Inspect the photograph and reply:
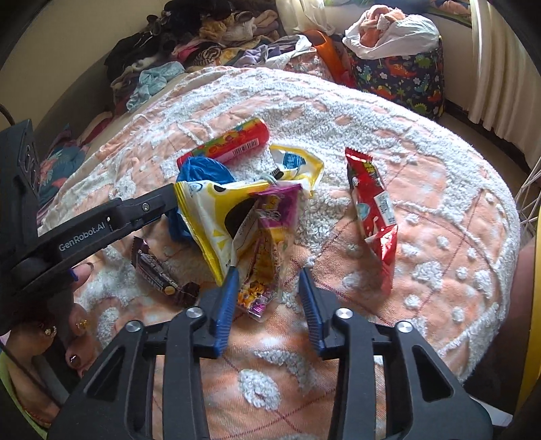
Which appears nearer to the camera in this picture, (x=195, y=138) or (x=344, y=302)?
(x=344, y=302)

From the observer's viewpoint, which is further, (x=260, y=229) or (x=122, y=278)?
(x=122, y=278)

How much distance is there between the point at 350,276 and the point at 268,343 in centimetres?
6.1

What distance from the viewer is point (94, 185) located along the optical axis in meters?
0.35

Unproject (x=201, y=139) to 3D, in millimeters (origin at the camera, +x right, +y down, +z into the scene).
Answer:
(-85, -104, 237)

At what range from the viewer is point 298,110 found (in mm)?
211

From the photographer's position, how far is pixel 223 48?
1.08m

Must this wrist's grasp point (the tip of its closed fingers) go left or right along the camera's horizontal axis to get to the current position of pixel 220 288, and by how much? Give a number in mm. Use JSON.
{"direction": "left", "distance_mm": 26}

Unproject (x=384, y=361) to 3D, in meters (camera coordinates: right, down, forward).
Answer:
(0.048, 0.058, 0.062)

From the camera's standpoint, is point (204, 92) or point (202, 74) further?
point (202, 74)

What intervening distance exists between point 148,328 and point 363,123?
0.23m

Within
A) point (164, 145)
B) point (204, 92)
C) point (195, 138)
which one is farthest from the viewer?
point (204, 92)

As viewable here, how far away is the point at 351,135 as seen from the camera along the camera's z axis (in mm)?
180

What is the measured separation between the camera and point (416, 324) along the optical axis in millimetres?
85

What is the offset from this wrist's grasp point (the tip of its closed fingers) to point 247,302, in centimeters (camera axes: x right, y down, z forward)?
(-1.3, 0.8, -1.9)

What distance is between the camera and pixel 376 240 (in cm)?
9.5

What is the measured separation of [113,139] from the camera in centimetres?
45.0

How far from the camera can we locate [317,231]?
13.6cm

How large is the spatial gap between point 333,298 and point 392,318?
0.04 metres

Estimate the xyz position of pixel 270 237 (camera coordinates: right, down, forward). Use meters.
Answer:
(0.001, 0.008, 0.120)

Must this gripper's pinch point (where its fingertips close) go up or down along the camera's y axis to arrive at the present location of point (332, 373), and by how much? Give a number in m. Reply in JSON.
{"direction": "down", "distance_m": 0.043}

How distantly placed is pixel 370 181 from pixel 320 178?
3.7cm

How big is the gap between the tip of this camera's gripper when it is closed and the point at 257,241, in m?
0.03

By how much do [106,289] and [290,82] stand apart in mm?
358

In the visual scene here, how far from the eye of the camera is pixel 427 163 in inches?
5.41

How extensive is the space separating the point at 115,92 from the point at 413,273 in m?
1.68

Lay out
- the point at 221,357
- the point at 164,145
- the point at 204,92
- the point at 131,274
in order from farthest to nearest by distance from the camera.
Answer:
the point at 204,92, the point at 164,145, the point at 131,274, the point at 221,357
